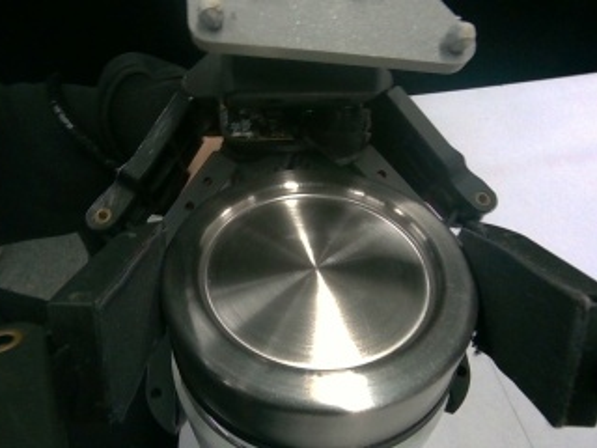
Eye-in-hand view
**Camera-to-pixel <291, 21> range?**
0.086 metres.

**Which is farther out, pixel <500, 409> or pixel <114, 363>?**
Pixel <500, 409>.

**Depth reading at the lid located at <316, 280>?**
0.084 metres.

**Report the depth value at pixel <202, 234>.**
0.089 metres.

**depth of pixel <21, 127> relative to pixel <400, 299>, how much more**
0.190 metres.

**Compute the depth of pixel <191, 344> in camera coordinates.**
0.074 metres.

**Distance of pixel <202, 234> relative to the lid located at <316, 280>?**
0.027 metres.

